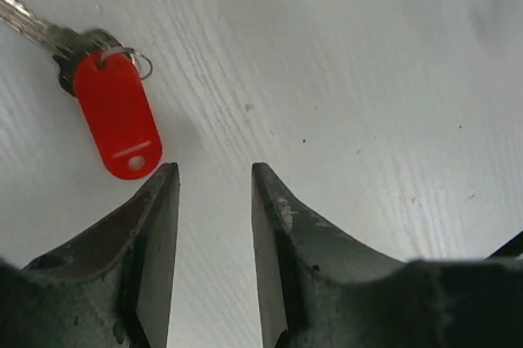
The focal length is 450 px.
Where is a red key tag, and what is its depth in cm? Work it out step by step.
Pixel: (110, 89)
Edge pixels: (99, 52), (135, 178)
Span in the image = sqrt((135 - 99)^2 + (178 - 52)^2) = 131 px
Actual span: about 4.6 cm
Depth = focal length * actual span / span in the image = 450 * 4.6 / 131 = 15.8 cm
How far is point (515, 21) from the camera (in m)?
0.216
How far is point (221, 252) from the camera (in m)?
0.187
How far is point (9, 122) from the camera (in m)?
0.147
